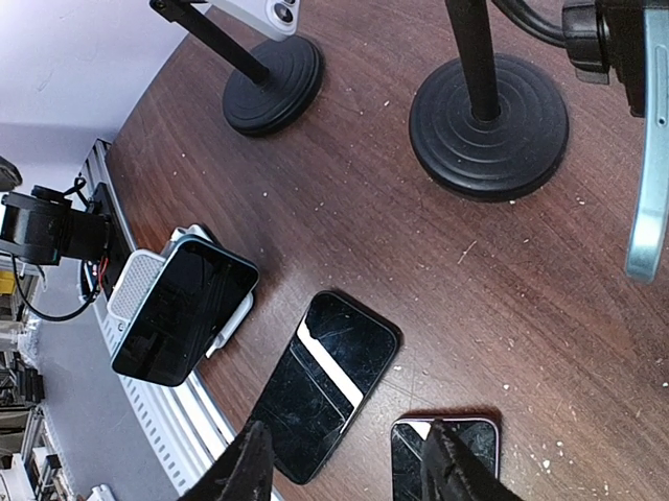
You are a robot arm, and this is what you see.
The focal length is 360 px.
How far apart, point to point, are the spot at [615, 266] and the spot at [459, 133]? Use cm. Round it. 13 cm
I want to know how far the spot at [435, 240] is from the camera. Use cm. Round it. 23 cm
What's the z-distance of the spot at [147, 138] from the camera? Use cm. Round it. 41 cm
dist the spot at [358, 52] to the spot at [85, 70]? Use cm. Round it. 44 cm
